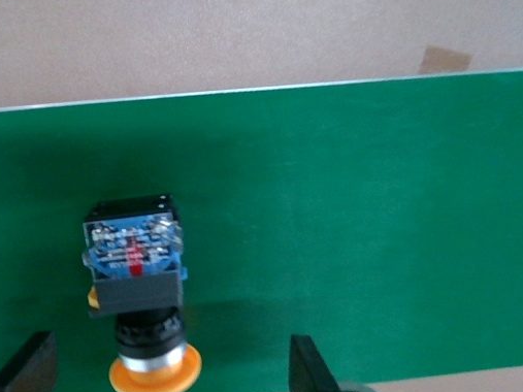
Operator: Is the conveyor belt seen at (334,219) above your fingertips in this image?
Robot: Yes
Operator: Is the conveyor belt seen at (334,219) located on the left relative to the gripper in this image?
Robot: No
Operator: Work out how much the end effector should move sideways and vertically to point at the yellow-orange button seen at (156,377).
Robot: Left 8 millimetres, down 11 millimetres
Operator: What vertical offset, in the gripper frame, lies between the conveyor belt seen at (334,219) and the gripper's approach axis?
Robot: Up 49 millimetres
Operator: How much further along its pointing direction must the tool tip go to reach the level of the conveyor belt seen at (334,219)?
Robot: 21 millimetres
